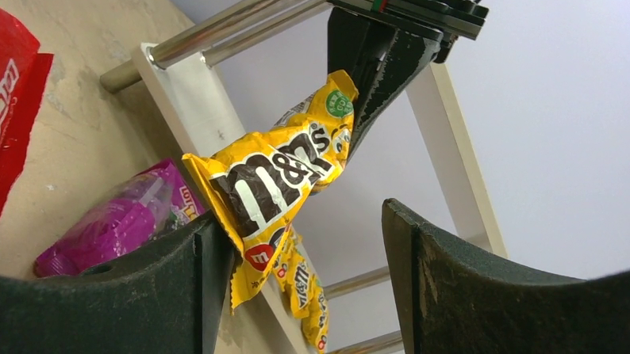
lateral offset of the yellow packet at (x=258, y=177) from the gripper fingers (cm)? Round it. 2 centimetres to the left, more or less.
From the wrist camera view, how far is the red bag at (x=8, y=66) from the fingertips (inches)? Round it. approx 7 inches
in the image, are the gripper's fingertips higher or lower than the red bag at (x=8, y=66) The gripper's fingertips are lower in the image.
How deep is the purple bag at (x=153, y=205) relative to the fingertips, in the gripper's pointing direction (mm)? Still 75 millimetres.
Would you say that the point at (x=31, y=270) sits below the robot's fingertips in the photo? Yes.
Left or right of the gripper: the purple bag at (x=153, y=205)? Hmm, left.
